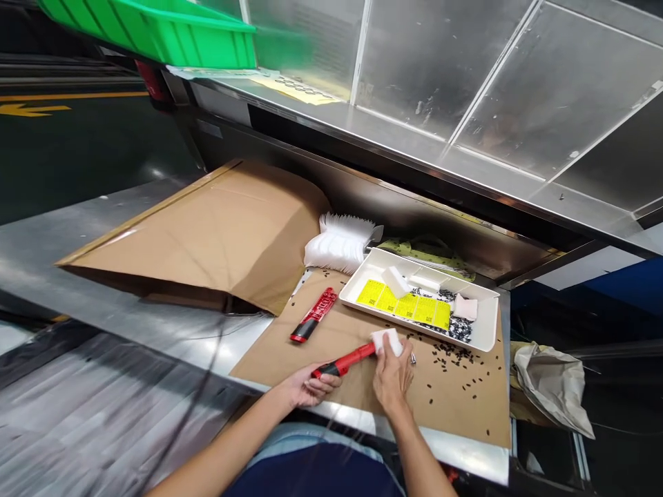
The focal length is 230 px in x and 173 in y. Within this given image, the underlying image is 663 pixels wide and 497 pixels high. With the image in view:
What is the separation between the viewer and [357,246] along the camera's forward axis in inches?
23.03

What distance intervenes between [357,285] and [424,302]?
187mm

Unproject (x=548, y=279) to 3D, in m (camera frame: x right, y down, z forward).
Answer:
(0.641, 0.125, 0.527)

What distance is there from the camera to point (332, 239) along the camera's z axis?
1.979ft

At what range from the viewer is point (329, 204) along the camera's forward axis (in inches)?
28.68

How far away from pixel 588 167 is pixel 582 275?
0.422 metres

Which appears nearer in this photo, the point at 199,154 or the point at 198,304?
the point at 198,304

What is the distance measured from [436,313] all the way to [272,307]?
386 millimetres

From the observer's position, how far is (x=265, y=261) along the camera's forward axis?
0.497m

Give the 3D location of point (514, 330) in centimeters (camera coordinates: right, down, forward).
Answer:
(104.0, 63.4, 107.2)

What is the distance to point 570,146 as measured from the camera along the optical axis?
0.928ft

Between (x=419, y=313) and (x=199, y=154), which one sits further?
(x=199, y=154)

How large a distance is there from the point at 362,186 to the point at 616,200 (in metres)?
0.565

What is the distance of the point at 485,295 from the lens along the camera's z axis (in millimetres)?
528

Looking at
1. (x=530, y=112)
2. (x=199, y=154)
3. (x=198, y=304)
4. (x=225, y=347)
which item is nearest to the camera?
(x=530, y=112)

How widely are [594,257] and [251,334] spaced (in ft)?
2.782

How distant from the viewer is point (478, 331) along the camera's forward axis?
1.600 feet

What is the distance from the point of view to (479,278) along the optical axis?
0.668m

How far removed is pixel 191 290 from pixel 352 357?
39.1cm

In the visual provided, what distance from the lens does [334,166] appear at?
0.600 meters

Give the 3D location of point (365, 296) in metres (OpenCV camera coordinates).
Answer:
(0.088, 0.162, 0.574)

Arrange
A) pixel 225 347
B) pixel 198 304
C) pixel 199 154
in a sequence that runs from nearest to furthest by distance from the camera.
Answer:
pixel 225 347 < pixel 198 304 < pixel 199 154
